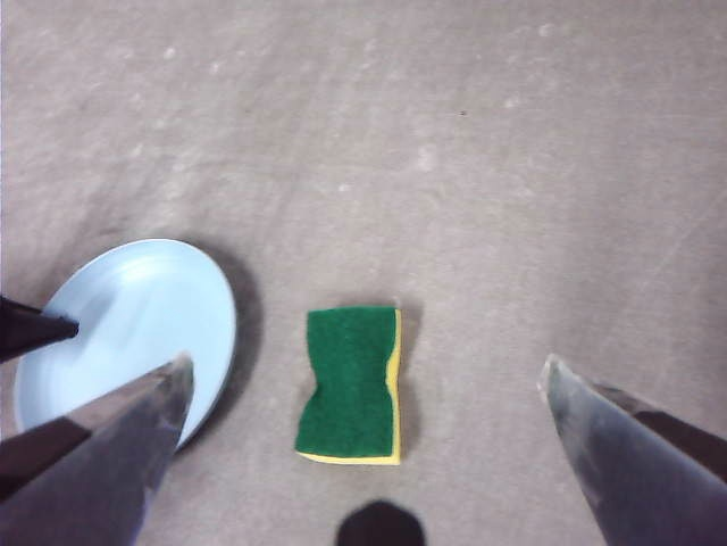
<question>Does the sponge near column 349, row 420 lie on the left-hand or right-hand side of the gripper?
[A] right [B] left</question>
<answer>[B]</answer>
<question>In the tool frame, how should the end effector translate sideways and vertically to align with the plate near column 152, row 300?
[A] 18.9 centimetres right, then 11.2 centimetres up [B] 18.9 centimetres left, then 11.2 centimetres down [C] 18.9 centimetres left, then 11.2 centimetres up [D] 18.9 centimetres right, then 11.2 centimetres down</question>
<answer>[B]</answer>
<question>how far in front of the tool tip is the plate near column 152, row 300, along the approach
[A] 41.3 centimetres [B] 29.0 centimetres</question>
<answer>[B]</answer>
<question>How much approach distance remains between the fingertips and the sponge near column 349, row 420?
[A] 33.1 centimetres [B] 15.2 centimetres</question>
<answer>[B]</answer>
